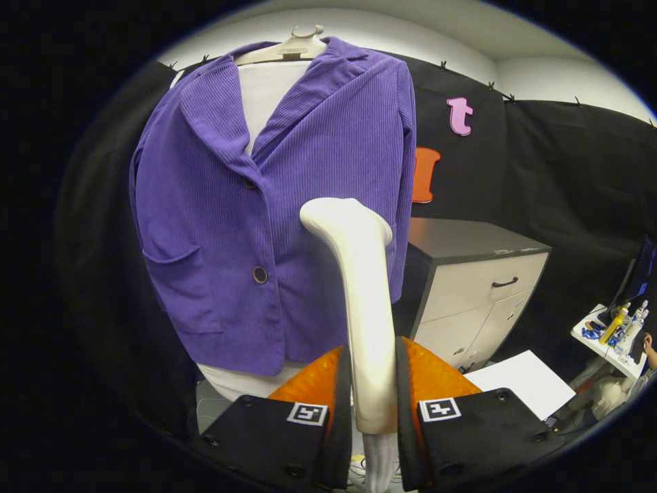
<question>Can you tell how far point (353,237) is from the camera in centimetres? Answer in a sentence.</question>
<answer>The distance from the camera to point (353,237) is 15 centimeters.</answer>
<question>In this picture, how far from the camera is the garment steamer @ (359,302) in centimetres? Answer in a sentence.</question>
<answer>The range from the camera to the garment steamer @ (359,302) is 13 centimeters.</answer>
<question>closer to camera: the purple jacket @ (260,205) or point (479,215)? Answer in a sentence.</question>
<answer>Out of the purple jacket @ (260,205) and point (479,215), closest to the camera is the purple jacket @ (260,205).</answer>
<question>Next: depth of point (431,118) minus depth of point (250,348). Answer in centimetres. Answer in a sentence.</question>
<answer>Point (431,118) is more remote from the camera than point (250,348) by 57 centimeters.</answer>
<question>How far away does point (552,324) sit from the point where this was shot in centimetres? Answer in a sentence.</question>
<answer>Judging by eye, point (552,324) is 73 centimeters from the camera.</answer>
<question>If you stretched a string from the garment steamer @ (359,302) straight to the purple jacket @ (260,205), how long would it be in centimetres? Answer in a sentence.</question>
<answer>The distance separating the garment steamer @ (359,302) and the purple jacket @ (260,205) is roughly 18 centimeters.</answer>
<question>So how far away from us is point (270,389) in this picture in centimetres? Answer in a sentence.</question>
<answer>Along the camera's viewing axis, point (270,389) is 35 centimeters out.</answer>
